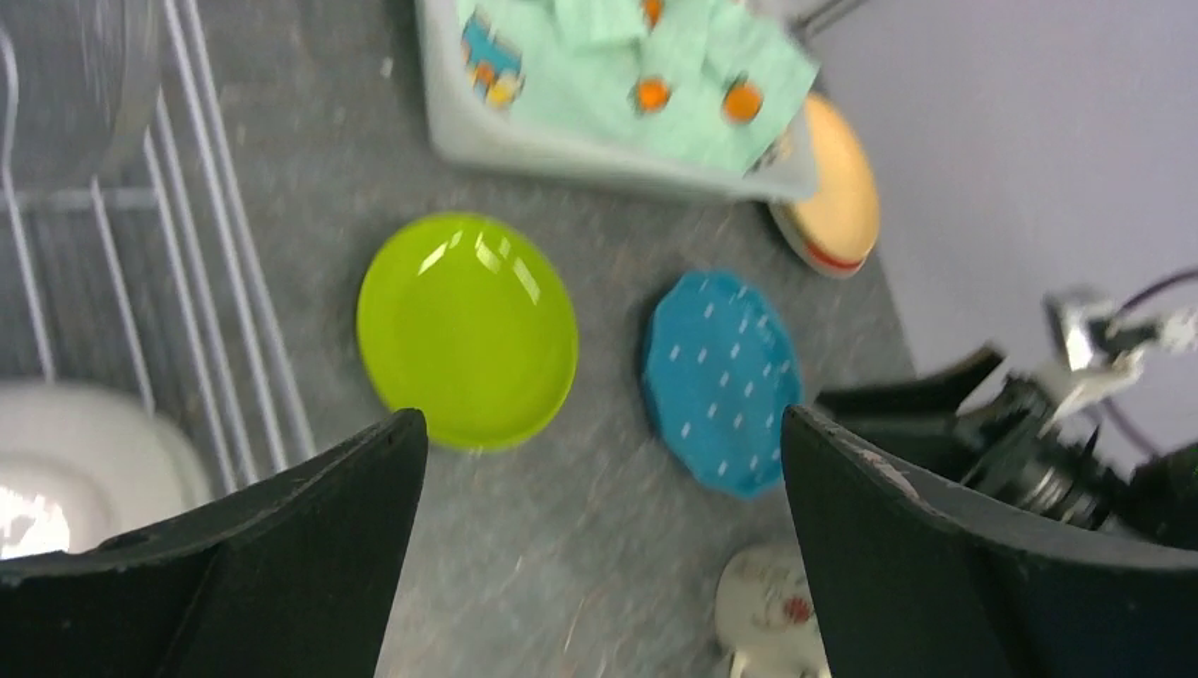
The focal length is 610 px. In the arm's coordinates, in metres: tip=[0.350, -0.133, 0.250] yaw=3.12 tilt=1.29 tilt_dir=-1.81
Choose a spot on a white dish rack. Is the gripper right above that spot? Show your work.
White dish rack: pixel (134, 297)
Going straight down, the gripper lands at: (337, 493)
Offset right in the image ≈ -0.106 m
Offset up in the image ≈ 0.086 m
Image right, in the arm's axes = (cos(yaw), sin(yaw)) = (cos(3.12), sin(3.12)) = (-1.000, 0.022)
Image up, in the arm's axes = (-sin(yaw), cos(yaw)) = (-0.022, -1.000)
Move = offset right × image right + offset up × image up = -0.106 × (-1.000, 0.022) + 0.086 × (-0.022, -1.000) = (0.104, -0.088) m
New position = tip + move = (0.350, -0.133) + (0.104, -0.088) = (0.454, -0.221) m
Distance to move = √(0.104² + (-0.088)²) = 0.136 m
Lined up (within 0.02 m)? 0.136 ≥ 0.02, so no
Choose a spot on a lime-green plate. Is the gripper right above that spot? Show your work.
Lime-green plate: pixel (468, 328)
Going straight down, the gripper lands at: (337, 493)
Offset right in the image ≈ 0.066 m
Offset up in the image ≈ 0.107 m
Image right, in the arm's axes = (cos(yaw), sin(yaw)) = (cos(3.12), sin(3.12)) = (-1.000, 0.022)
Image up, in the arm's axes = (-sin(yaw), cos(yaw)) = (-0.022, -1.000)
Move = offset right × image right + offset up × image up = 0.066 × (-1.000, 0.022) + 0.107 × (-0.022, -1.000) = (-0.068, -0.106) m
New position = tip + move = (0.350, -0.133) + (-0.068, -0.106) = (0.282, -0.239) m
Distance to move = √((-0.068)² + (-0.106)²) = 0.126 m
Lined up (within 0.02 m)? 0.126 ≥ 0.02, so no
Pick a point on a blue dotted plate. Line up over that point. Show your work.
Blue dotted plate: pixel (721, 366)
Going straight down, the gripper lands at: (337, 493)
Offset right in the image ≈ 0.305 m
Offset up in the image ≈ 0.125 m
Image right, in the arm's axes = (cos(yaw), sin(yaw)) = (cos(3.12), sin(3.12)) = (-1.000, 0.022)
Image up, in the arm's axes = (-sin(yaw), cos(yaw)) = (-0.022, -1.000)
Move = offset right × image right + offset up × image up = 0.305 × (-1.000, 0.022) + 0.125 × (-0.022, -1.000) = (-0.308, -0.118) m
New position = tip + move = (0.350, -0.133) + (-0.308, -0.118) = (0.042, -0.251) m
Distance to move = √((-0.308)² + (-0.118)²) = 0.330 m
Lined up before moving (within 0.02 m)? 0.330 ≥ 0.02, so no
